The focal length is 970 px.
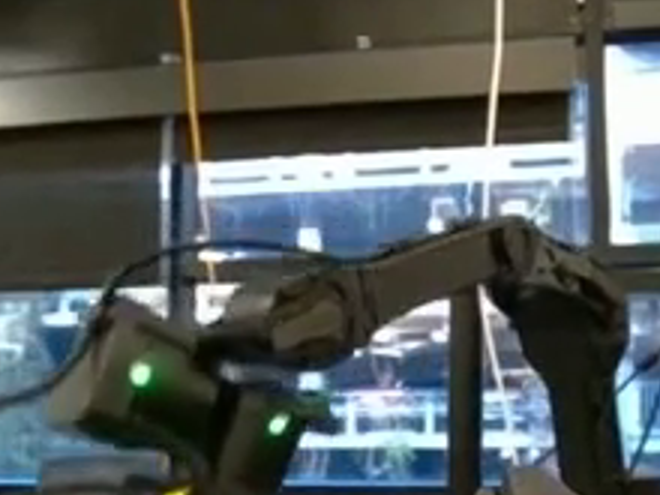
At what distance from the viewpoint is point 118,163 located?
3529mm

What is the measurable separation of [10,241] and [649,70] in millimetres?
2308

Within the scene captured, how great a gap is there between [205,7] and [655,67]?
1.563m

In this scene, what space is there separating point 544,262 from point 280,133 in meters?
2.813

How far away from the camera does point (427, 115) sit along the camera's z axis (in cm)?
335.1

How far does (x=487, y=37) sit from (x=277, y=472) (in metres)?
2.971

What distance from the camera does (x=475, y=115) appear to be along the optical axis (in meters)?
3.318

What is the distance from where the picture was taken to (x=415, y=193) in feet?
10.897

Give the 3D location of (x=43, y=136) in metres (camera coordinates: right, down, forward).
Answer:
(-1.019, -0.389, 3.592)

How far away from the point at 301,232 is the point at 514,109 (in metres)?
0.832

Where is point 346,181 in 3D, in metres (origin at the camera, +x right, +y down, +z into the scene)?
(0.061, -0.220, 3.373)

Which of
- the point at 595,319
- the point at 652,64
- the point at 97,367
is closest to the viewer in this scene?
the point at 97,367

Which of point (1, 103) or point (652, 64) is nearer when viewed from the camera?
point (652, 64)

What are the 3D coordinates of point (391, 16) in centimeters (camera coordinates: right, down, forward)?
(21.5, -78.0, 339.7)

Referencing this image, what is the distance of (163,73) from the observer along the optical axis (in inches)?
138.02

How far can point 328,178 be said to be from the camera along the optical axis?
338.6 cm

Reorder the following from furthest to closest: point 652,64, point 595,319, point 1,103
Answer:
point 1,103
point 652,64
point 595,319

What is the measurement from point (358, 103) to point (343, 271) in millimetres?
2866

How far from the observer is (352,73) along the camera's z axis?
3.376 meters

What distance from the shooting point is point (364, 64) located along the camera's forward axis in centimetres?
337.4

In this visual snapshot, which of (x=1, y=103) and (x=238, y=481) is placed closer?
(x=238, y=481)

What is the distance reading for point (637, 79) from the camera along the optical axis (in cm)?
327.2
